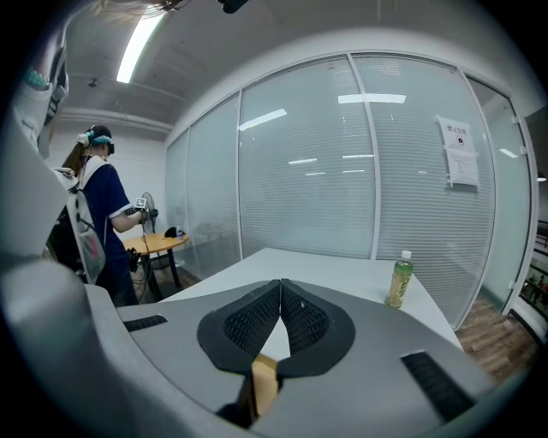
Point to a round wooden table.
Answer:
(154, 243)

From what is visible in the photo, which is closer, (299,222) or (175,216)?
(299,222)

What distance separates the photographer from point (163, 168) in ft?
6.820

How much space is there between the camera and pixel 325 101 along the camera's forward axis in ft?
2.350

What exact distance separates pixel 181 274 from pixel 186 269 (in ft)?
0.398

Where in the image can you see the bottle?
[397, 280]

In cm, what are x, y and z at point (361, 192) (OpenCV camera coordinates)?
(52.0, -15.4, 70.9)

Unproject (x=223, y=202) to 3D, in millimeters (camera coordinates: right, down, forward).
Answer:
(-547, -159, 1258)

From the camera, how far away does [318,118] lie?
763 mm

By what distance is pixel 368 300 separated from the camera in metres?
0.380

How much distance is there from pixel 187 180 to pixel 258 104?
1366 mm

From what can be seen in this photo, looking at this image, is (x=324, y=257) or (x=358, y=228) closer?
(x=358, y=228)

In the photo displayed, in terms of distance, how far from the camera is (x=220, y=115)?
1.199m

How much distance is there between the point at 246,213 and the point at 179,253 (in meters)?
1.958

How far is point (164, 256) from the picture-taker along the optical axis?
2.321m

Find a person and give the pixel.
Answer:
(93, 214)

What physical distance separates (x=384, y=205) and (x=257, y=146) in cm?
104.7

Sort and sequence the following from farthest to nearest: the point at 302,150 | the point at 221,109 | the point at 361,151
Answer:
1. the point at 221,109
2. the point at 302,150
3. the point at 361,151

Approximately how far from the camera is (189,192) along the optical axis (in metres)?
1.590

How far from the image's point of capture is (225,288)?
0.518 meters
